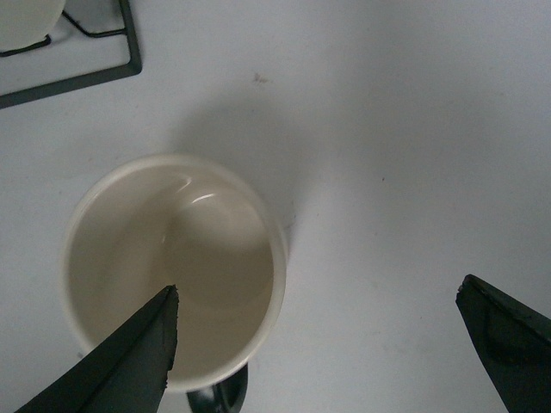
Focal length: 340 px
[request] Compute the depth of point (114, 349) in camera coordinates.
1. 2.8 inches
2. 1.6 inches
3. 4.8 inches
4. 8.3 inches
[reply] 1
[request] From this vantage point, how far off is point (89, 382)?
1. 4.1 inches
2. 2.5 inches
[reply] 2
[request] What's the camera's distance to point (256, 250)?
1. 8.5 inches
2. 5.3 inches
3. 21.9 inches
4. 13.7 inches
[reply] 1
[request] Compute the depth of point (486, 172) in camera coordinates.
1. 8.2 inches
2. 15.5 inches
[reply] 1
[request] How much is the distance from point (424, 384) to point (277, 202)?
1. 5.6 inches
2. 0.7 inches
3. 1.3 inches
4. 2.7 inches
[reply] 1
